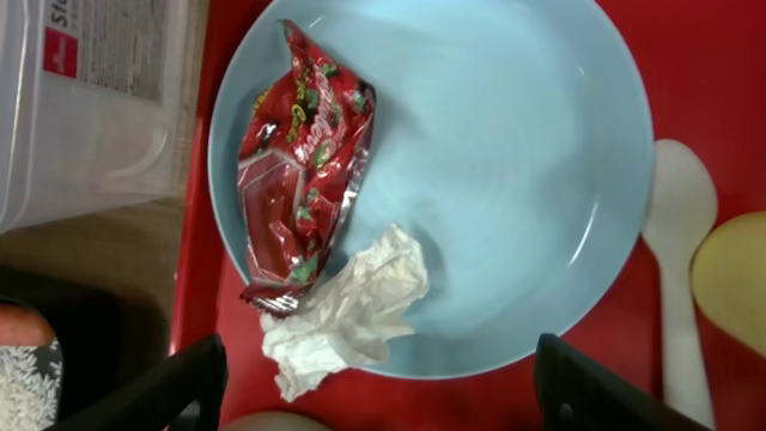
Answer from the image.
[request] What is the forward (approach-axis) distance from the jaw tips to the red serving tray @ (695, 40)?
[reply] 11.7 cm
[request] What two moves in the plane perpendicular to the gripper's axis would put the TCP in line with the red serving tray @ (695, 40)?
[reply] Right by 13.9 cm, up by 6.8 cm
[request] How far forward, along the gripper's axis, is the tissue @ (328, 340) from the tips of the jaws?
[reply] 4.8 cm
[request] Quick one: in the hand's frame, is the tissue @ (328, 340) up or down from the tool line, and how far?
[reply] Down by 4.2 cm
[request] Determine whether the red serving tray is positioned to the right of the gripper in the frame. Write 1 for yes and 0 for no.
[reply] 1
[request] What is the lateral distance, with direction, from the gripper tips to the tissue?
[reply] Left by 2.2 cm
